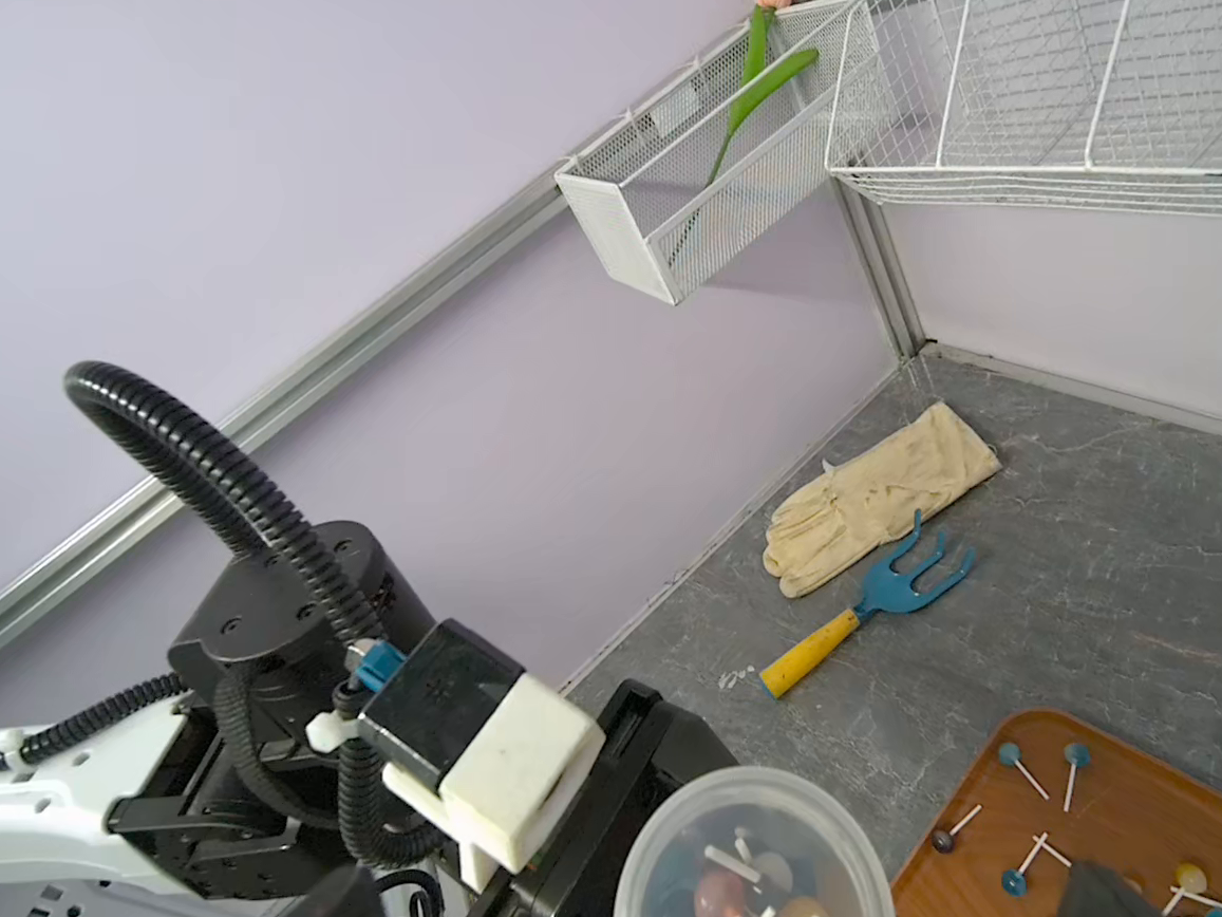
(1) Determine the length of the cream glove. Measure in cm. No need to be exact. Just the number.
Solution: 24
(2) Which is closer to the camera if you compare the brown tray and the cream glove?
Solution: brown tray
